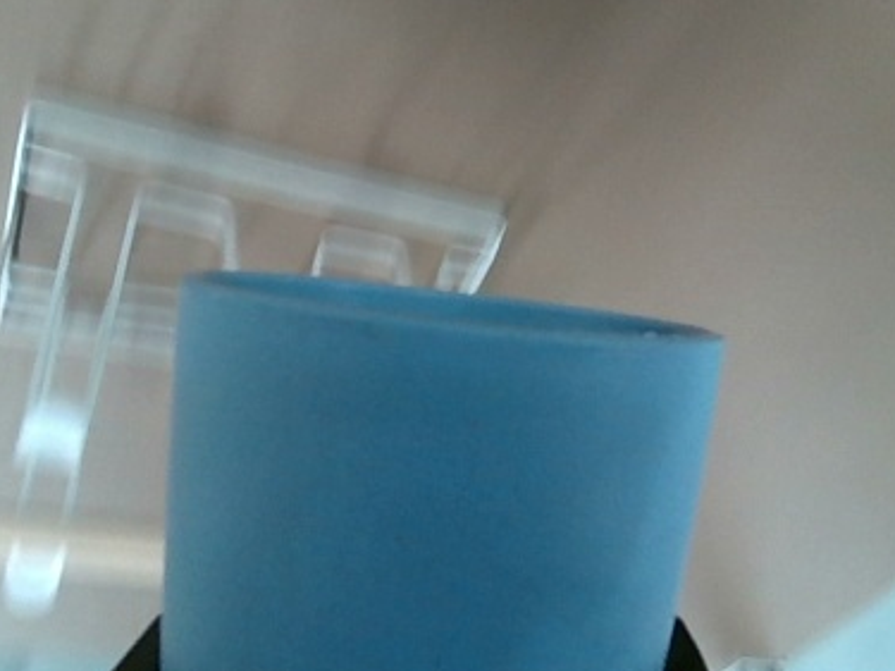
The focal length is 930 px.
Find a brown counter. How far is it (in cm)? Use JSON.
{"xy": [662, 1], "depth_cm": 38.9}
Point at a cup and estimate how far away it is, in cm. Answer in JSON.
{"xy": [435, 550], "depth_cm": 10.1}
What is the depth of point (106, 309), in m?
0.472
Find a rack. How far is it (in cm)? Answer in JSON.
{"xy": [187, 225], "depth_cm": 44.2}
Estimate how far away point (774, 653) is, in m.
0.954
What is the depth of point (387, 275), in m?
0.484
